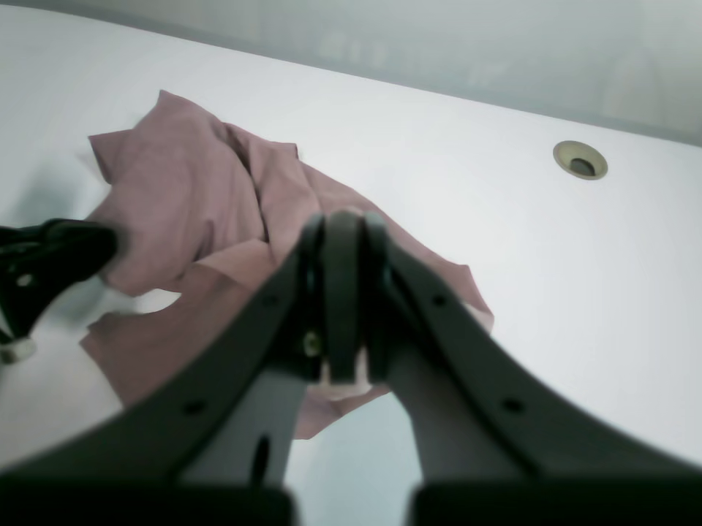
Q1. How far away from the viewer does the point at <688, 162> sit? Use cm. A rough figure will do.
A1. 52 centimetres

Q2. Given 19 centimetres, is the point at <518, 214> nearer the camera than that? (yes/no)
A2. No

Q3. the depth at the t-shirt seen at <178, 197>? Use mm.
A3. 340 millimetres

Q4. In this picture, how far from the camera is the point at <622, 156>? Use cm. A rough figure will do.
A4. 51 centimetres

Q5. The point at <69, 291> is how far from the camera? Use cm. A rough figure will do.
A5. 33 centimetres

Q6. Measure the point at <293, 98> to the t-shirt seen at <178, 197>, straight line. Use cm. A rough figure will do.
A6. 23 centimetres

